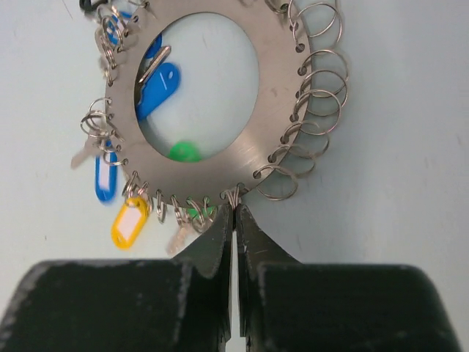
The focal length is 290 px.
Suppose the image is cut in two down the middle and only the right piece is saved. Is the yellow tag located at 130,220 in the saved piece?
No.
Scanning this photo from top to bottom, which of the blue tag located at 162,84 or the yellow tag located at 130,220 do you reach last?
The yellow tag.
With y pointing up, when moving the mouse from the blue tag located at 162,84 to the yellow tag located at 130,220, is the vertical offset negative or positive?
Negative.
